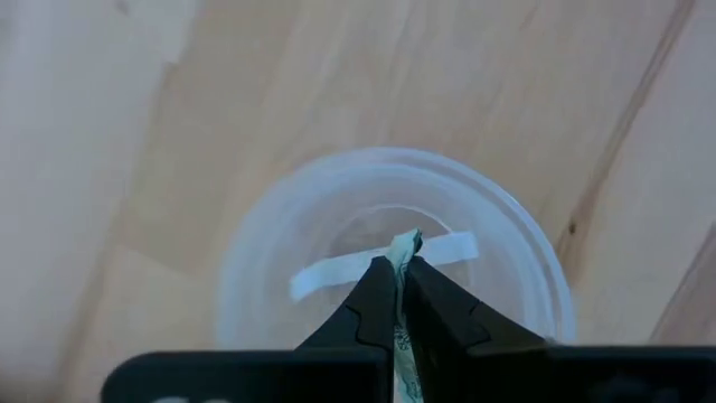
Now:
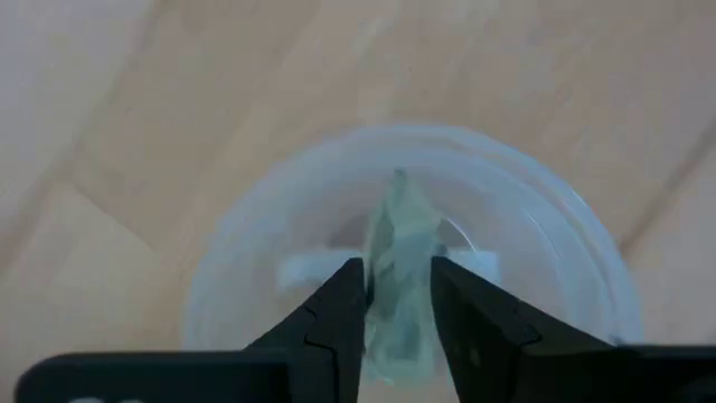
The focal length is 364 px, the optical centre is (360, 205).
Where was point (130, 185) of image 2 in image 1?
[167, 233]
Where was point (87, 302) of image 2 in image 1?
[153, 334]
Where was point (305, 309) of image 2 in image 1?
on the gripper
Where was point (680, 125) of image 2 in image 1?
[611, 80]
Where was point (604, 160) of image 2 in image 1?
[550, 126]
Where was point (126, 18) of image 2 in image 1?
[139, 104]
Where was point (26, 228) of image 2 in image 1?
[98, 284]
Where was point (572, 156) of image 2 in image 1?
[520, 129]
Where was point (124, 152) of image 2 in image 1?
[157, 208]
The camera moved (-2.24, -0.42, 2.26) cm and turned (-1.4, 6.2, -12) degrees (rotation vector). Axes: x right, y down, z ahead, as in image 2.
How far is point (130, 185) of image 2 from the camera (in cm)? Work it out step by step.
In image 1: (167, 233)
Lens distortion: small
Corrected for the turn = (167, 233) rotated by (1.4, -6.2, 12) degrees = (113, 178)
Shift in x = 113 - 130 = -17 px
Pixels from centre = 113 - 360 = -247 px
Depth = (focal length × move right - pixels from centre × move ahead) / shift = (364 × (-2.24) - (-247) × 2.26) / (-17) = (-815.36 - (-558.22)) / (-17) = -257.14 / (-17) = 15.1 cm
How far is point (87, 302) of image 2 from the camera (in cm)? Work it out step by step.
In image 1: (153, 334)
Lens distortion: small
Corrected for the turn = (153, 334) rotated by (1.4, -6.2, 12) degrees = (76, 280)
Shift in y = 280 - 302 = -22 px
Pixels from centre = 280 - 205 = 75 px
Depth = (focal length × move down - pixels from centre × move ahead) / shift = (364 × (-0.42) - 75 × 2.26) / (-22) = (-152.88 - 169.5) / (-22) = -322.38 / (-22) = 14.7 cm
